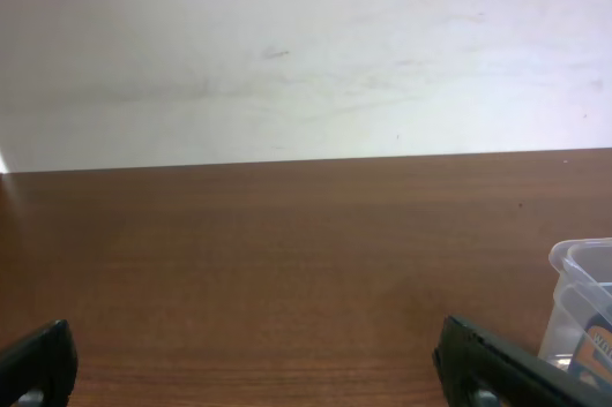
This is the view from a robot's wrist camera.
How far ahead of the fingertips, along the approach axis, is the container near (583, 346)? Reply in plain English.
=> Roughly 8.4 cm.
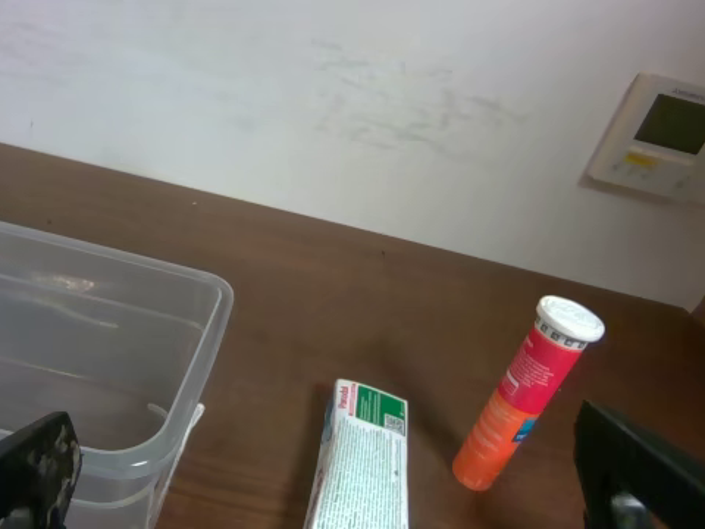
How far ahead of the fingertips, along the approach axis, is the container near (567, 329)? Reply in plain English.
=> Roughly 13.5 cm.
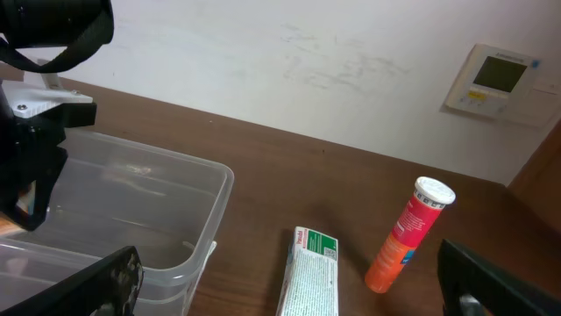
How far ahead of the fingertips, along the approach axis, is the white cap near (435, 190)? Reply in plain English.
=> Roughly 14.5 cm.
